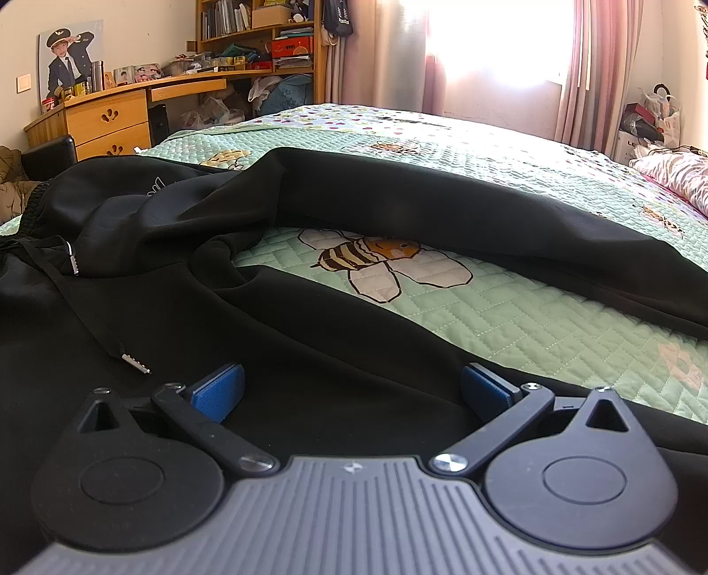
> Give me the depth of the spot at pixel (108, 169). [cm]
30.7 centimetres
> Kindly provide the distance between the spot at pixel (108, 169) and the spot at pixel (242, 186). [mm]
234 millimetres
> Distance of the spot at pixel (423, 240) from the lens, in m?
0.255 metres
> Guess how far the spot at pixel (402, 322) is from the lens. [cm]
15.9 centimetres
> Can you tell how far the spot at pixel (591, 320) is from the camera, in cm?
19.1 centimetres
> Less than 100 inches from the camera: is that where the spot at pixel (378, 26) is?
yes
